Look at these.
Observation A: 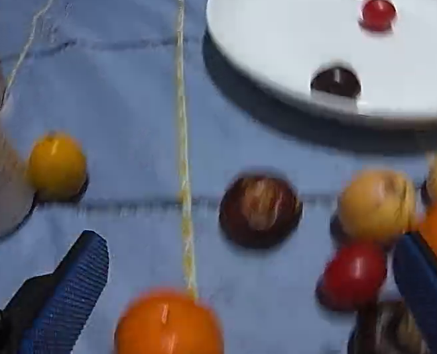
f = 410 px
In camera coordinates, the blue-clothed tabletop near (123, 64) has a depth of 32 cm.
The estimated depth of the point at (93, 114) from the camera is 29 cm.
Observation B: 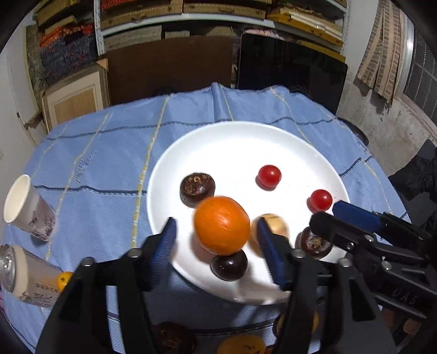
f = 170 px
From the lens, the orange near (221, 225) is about 11 cm away.
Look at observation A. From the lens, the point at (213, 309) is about 20 cm away.
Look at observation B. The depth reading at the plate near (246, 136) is 26 cm.
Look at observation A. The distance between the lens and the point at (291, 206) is 21 cm.
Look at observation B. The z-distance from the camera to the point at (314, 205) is 19 cm.
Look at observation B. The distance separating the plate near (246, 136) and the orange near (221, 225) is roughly 19 cm.
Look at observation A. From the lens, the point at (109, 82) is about 31 cm away.
